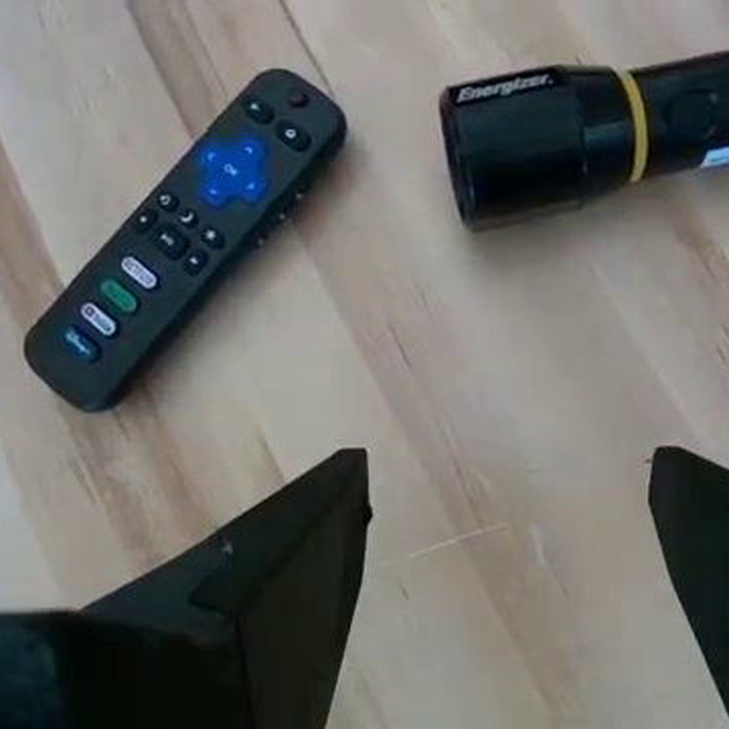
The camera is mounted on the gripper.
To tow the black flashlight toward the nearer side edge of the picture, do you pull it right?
yes

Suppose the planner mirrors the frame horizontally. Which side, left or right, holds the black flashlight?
left

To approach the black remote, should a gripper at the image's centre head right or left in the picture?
left

